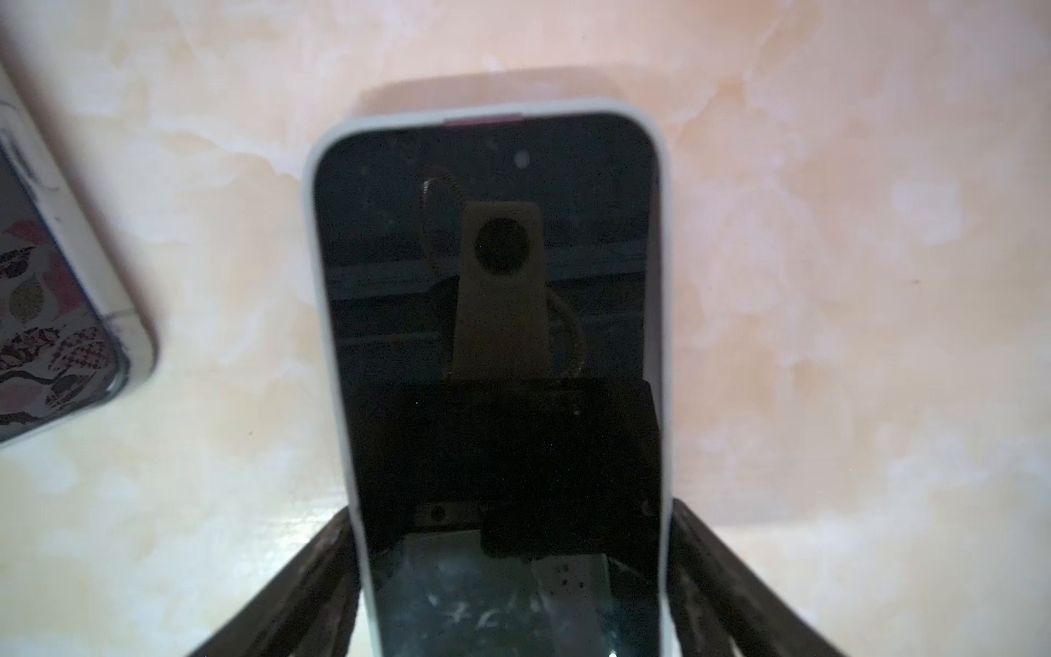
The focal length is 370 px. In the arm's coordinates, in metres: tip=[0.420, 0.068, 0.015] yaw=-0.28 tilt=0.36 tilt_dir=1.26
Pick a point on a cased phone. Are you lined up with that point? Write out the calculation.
Cased phone: pixel (489, 285)
Where the gripper would land: (505, 522)
Offset right in the image ≈ -0.004 m
Offset up in the image ≈ 0.057 m
Image right, in the arm's axes = (cos(yaw), sin(yaw)) = (cos(-0.28), sin(-0.28)) = (0.961, -0.276)
Image up, in the arm's axes = (-sin(yaw), cos(yaw)) = (0.276, 0.961)
Move = offset right * image right + offset up * image up = -0.004 * (0.961, -0.276) + 0.057 * (0.276, 0.961) = (0.012, 0.056) m
New position = tip + move = (0.420, 0.068) + (0.012, 0.056) = (0.432, 0.124) m
Distance to move = sqrt(0.012^2 + 0.056^2) = 0.057 m
Lined up (within 0.02 m)? 0.057 >= 0.02, so no
